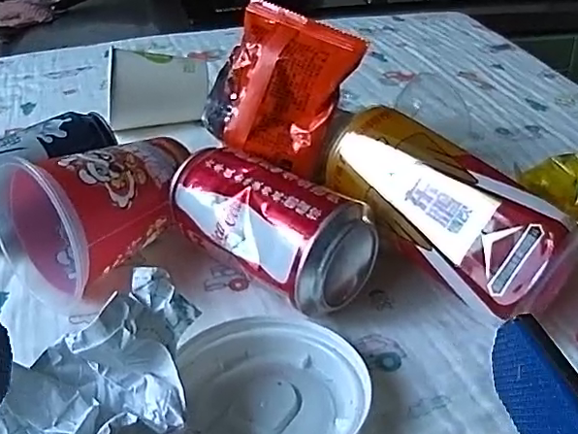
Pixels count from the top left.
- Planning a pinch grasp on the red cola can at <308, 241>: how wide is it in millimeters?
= 55
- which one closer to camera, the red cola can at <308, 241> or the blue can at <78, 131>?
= red cola can
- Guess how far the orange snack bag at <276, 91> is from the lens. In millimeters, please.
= 357
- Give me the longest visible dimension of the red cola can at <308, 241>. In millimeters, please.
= 121
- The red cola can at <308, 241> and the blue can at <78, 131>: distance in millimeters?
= 185
